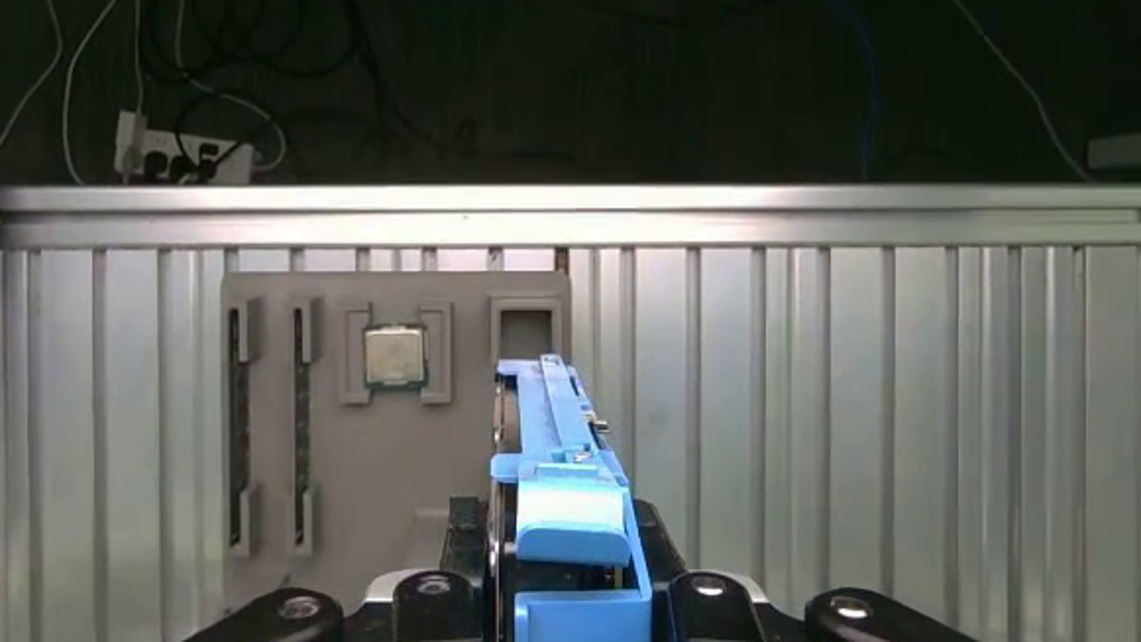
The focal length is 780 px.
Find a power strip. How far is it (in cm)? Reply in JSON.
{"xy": [148, 154], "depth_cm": 129.7}
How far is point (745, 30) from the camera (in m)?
1.32
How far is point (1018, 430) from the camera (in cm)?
47.8
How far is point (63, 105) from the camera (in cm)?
130.9
